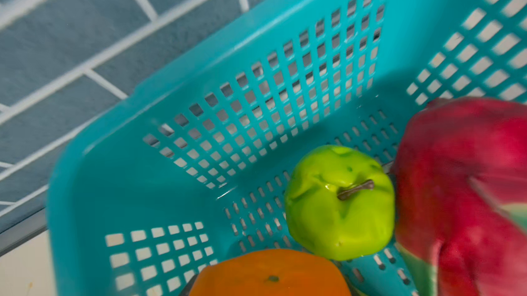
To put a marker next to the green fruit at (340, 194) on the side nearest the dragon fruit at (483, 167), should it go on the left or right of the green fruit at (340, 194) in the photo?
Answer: right
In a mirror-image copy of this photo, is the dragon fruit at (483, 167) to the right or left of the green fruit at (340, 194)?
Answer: left
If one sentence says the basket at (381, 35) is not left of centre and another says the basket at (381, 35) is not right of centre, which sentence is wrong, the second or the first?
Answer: the second
